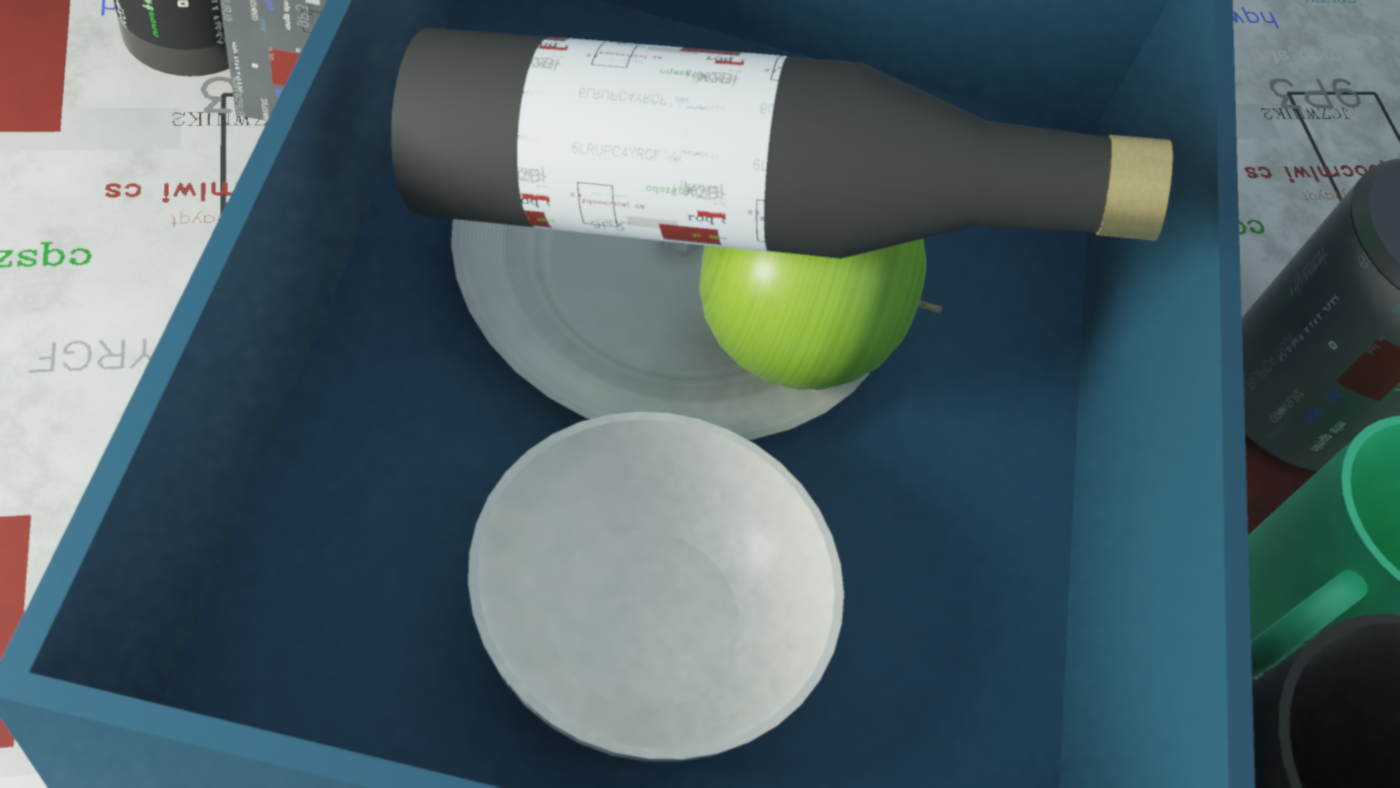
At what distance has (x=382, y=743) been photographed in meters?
0.451

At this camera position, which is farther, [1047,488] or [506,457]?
[1047,488]

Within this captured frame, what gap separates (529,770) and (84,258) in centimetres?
25.0

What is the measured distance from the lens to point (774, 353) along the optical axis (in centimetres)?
49.0

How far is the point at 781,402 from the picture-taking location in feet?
1.735

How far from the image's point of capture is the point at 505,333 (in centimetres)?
52.2

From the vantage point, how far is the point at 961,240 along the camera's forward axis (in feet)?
1.980

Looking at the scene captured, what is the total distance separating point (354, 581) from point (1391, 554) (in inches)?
14.91

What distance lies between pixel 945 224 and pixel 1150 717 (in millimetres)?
157

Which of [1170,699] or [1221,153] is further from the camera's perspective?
[1221,153]

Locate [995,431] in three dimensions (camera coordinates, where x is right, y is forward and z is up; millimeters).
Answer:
(113, 555, -14)

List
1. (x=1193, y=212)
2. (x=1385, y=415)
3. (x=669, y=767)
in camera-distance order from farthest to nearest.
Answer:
(x=1385, y=415), (x=1193, y=212), (x=669, y=767)

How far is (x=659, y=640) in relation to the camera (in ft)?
1.578

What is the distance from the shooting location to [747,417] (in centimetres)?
52.2

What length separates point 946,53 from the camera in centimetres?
63.0

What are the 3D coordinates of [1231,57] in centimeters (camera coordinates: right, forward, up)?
(18.9, 51.5, 11.9)

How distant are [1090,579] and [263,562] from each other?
0.920 feet
